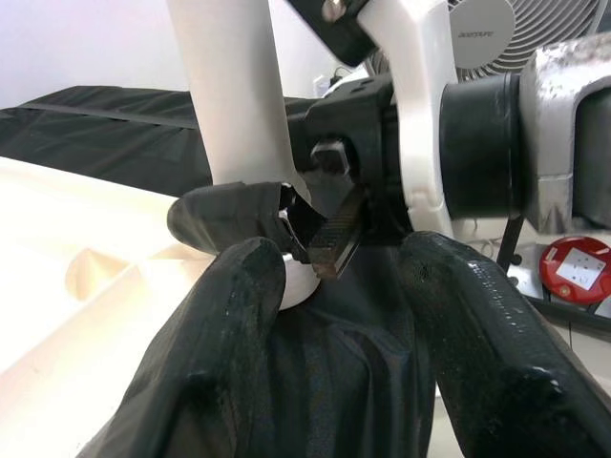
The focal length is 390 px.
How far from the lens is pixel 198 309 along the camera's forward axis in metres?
0.06

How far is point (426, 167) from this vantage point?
0.338 feet

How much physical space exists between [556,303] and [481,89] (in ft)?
3.79

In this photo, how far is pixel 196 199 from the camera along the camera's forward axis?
152 millimetres

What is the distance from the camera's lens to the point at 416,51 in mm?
94

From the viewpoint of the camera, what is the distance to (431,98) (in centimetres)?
10.0

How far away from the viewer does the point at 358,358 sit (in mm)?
176

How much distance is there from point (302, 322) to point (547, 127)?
0.14 m

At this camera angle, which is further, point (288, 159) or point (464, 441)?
point (288, 159)

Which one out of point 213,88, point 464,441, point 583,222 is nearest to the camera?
point 464,441

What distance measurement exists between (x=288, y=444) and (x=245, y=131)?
0.399 feet

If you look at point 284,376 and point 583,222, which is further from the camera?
point 284,376

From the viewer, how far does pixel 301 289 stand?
19.1 cm

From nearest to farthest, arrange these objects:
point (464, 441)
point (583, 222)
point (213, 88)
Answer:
point (464, 441), point (583, 222), point (213, 88)

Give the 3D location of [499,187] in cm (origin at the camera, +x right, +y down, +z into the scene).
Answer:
(5.3, -1.2, 10.8)

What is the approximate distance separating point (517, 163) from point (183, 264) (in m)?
0.15

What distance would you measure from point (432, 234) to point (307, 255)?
1.49 inches

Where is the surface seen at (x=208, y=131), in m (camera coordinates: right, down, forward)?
(-0.040, -0.041, 0.157)

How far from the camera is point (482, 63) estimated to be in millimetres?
396

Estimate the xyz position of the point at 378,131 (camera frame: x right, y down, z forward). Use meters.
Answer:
(0.020, -0.029, 0.111)

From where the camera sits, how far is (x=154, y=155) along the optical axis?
40.4 cm

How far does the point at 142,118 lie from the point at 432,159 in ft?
1.57

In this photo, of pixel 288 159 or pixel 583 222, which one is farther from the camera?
pixel 288 159
